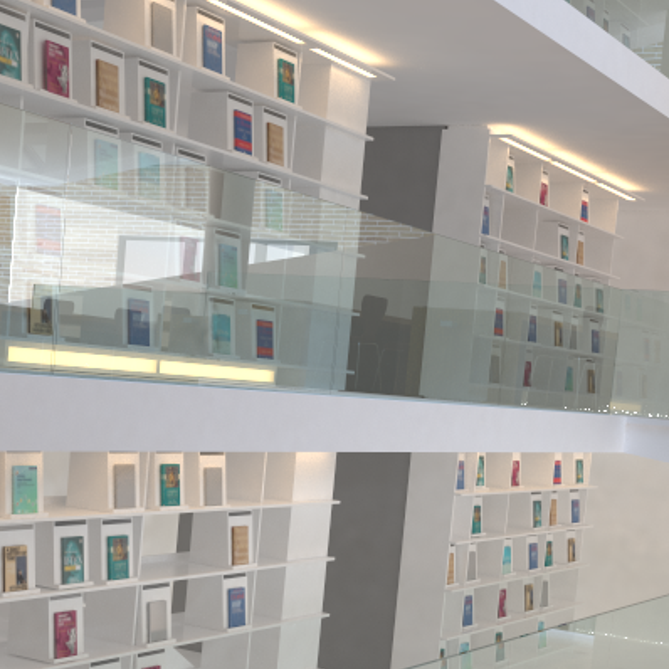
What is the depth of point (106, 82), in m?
6.389
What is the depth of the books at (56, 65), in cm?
611.5
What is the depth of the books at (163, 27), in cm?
668.5
